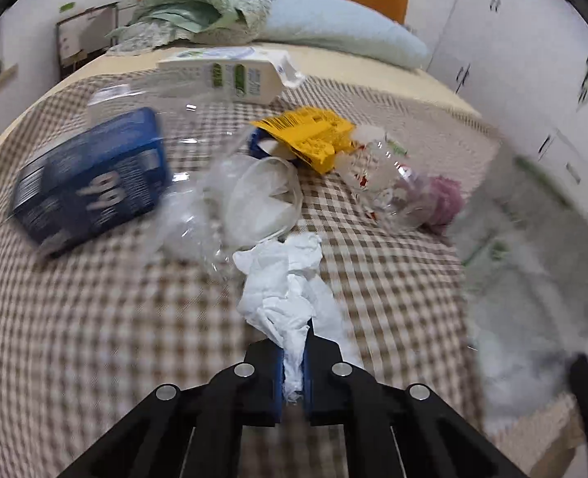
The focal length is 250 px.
<question>The spot at pixel (265,346) — depth? No need to be exact.</question>
<answer>9 cm.</answer>
<question>How far back from the lens is the spot at pixel (346,241)? No need to be exact.</question>
<answer>19 cm.</answer>
<question>Report the depth value at the spot at pixel (315,136). No need to be exact.</question>
<answer>21 cm.</answer>
<question>is the camera less than 6 cm away from the spot at pixel (97,280)</question>
<answer>No.</answer>
